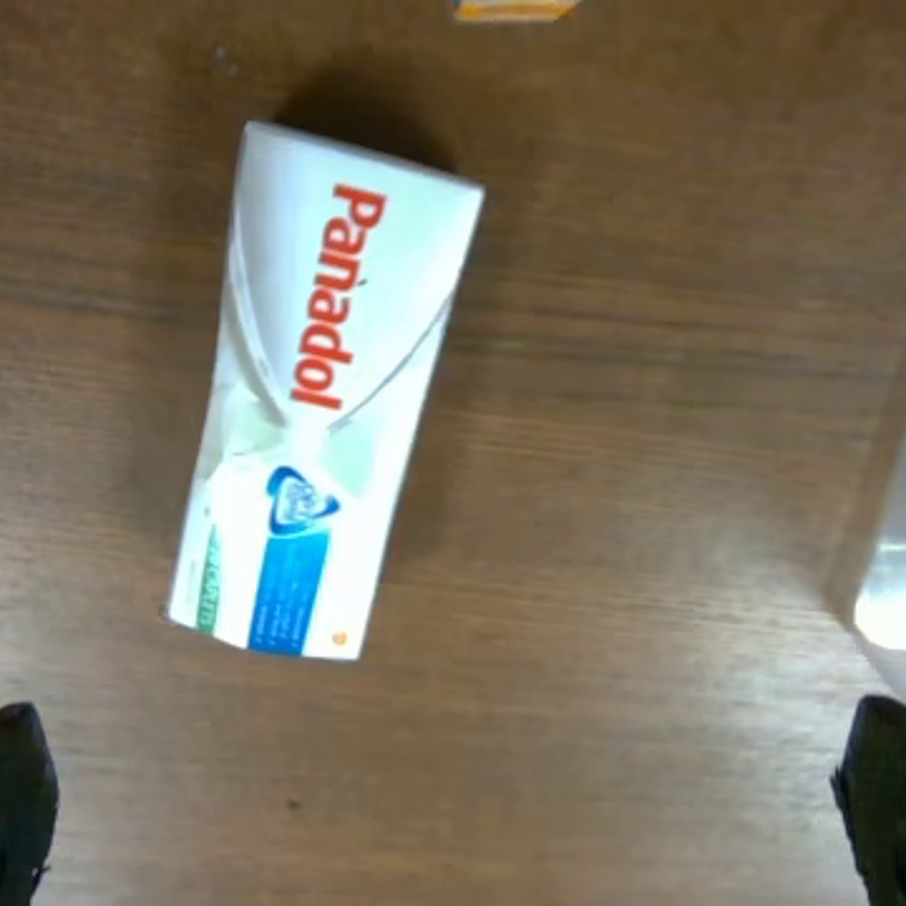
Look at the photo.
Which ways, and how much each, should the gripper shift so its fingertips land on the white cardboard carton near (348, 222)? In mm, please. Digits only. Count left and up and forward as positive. (22, 41, 103)
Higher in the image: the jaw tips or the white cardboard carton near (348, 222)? the white cardboard carton near (348, 222)
